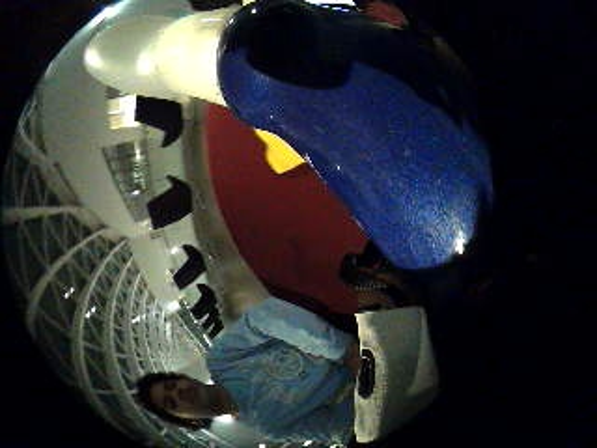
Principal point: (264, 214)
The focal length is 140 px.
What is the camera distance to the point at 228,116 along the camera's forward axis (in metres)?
0.34

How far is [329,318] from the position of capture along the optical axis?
267 millimetres

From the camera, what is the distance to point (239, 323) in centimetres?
38.7

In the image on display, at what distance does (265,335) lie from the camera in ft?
1.04

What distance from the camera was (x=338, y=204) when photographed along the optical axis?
8.09 inches

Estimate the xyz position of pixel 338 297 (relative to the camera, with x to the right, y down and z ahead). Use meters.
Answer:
(0.146, 0.166, 0.241)

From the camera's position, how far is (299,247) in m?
0.29

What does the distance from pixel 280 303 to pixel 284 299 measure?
20 mm

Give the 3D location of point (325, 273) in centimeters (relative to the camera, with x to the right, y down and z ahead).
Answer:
(11.6, 11.4, 25.3)

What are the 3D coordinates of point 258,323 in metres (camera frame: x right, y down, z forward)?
(-0.017, 0.301, 0.334)

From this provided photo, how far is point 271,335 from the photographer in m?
0.31

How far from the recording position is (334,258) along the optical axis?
232 millimetres

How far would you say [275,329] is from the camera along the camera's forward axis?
0.986 ft
